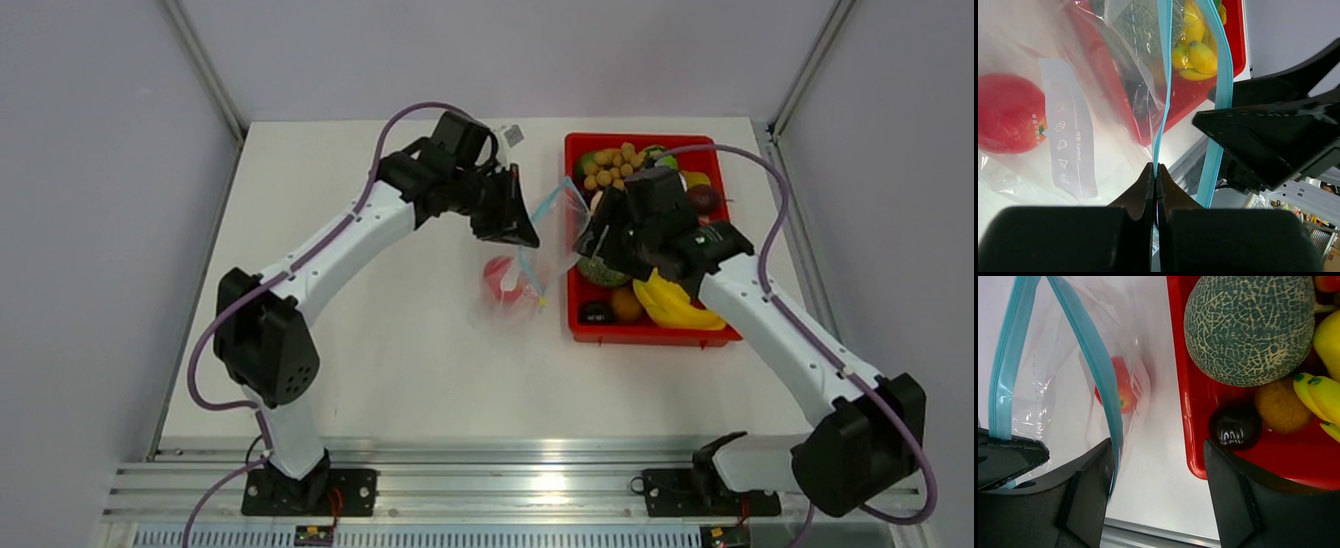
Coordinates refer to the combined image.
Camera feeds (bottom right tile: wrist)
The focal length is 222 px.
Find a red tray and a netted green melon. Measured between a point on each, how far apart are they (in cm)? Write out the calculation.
Red tray: at (1180, 389), depth ≈ 24.5 cm
Netted green melon: at (1249, 327), depth ≈ 16.0 cm
Difference in the image plane ≈ 5.6 cm
Depth difference = 24.5 − 16.0 = 8.5 cm
Straight-line distance = √(difference in the image plane² + depth difference²) = √(5.6² + 8.5²) = 10.2 cm
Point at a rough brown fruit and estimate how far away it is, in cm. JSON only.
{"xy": [1280, 406], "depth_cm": 22.6}
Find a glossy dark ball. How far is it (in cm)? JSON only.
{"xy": [1235, 428], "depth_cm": 24.7}
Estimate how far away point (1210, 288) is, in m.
0.17
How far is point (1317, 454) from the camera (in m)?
0.23
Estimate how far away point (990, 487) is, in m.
0.15
